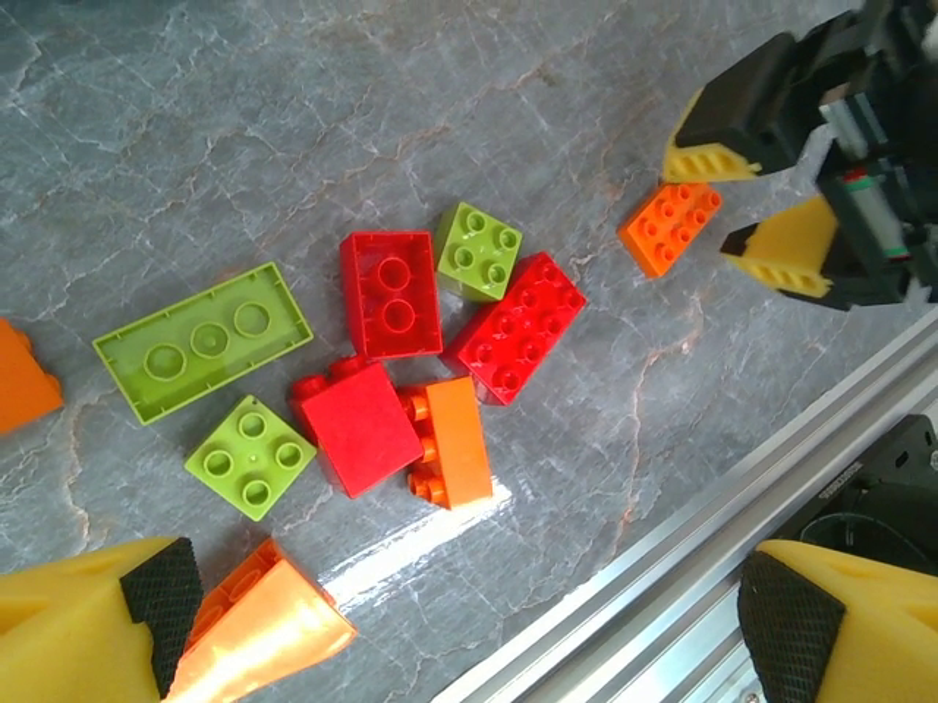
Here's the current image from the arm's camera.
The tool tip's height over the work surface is 14.3 cm.
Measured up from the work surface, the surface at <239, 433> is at 2.3 cm.
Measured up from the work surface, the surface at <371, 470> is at 3.1 cm.
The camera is 22.8 cm above the work surface.
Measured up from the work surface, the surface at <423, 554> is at 0.0 cm.
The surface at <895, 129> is 12.2 cm above the work surface.
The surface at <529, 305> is 2.0 cm above the work surface.
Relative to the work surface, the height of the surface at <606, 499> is 0.0 cm.
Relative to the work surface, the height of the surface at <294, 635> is 3.2 cm.
